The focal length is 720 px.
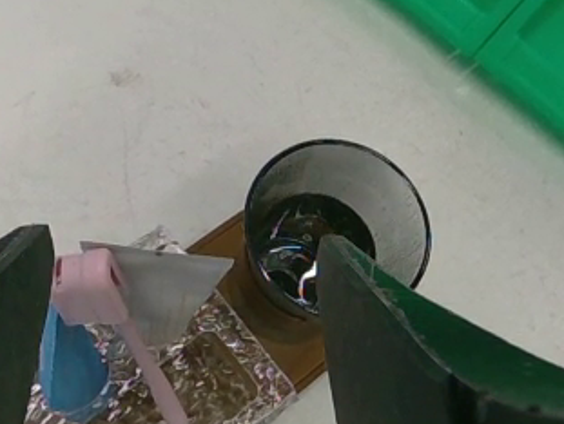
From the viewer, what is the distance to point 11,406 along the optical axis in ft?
0.398

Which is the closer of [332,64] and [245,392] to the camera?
[245,392]

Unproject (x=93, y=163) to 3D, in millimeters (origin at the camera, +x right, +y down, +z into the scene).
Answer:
(-119, -30, 442)

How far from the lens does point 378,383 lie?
0.099 meters

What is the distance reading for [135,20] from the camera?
48.3 cm

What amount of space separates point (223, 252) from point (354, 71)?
176 millimetres

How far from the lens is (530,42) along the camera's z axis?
0.537 m

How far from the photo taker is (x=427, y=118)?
0.503 meters

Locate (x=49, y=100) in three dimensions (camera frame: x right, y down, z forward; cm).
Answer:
(-15.1, -7.3, 45.0)

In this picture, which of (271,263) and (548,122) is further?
(548,122)

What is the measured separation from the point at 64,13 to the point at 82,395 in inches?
11.68

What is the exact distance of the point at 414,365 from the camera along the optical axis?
8.3 cm

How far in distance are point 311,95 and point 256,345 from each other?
0.737ft

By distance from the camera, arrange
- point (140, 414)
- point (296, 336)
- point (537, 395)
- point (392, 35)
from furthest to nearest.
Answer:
point (392, 35), point (296, 336), point (140, 414), point (537, 395)

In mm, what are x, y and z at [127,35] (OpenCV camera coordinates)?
(-106, -122, 478)

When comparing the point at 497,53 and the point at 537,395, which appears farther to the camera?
the point at 497,53

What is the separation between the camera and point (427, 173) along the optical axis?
1.603ft

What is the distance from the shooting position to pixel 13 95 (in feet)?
1.463

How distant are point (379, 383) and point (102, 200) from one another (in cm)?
36.1

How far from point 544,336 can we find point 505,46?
0.616 ft

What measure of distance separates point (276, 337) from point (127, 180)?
0.450 feet

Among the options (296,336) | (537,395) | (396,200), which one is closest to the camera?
(537,395)

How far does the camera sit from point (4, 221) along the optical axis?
41.8 centimetres
